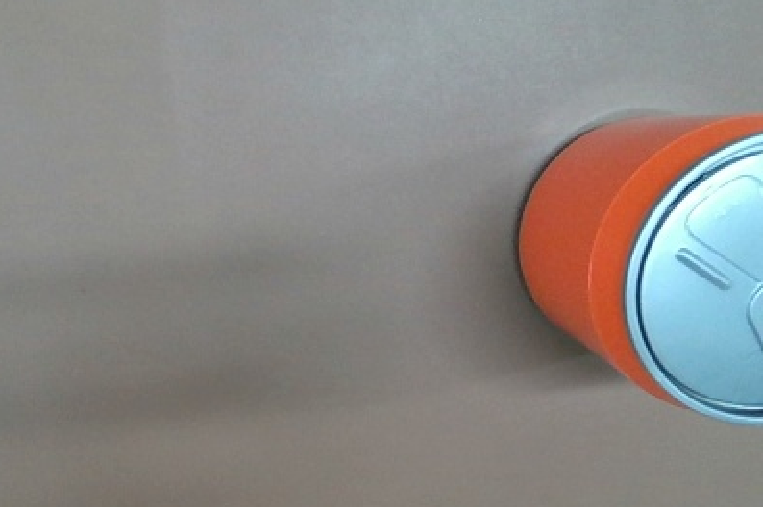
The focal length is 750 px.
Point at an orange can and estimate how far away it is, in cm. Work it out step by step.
Pixel: (708, 250)
Endpoints: (702, 118), (702, 411)
Size in pixels = 411 − 118 = 293 px
Physical size ≈ 16.6 cm
Distance from the camera = focal length × physical size / size in pixels = 750 × 16.6 / 293 = 42.5 cm
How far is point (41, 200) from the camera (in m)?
0.616
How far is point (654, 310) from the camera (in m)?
0.408
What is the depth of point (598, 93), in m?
0.570
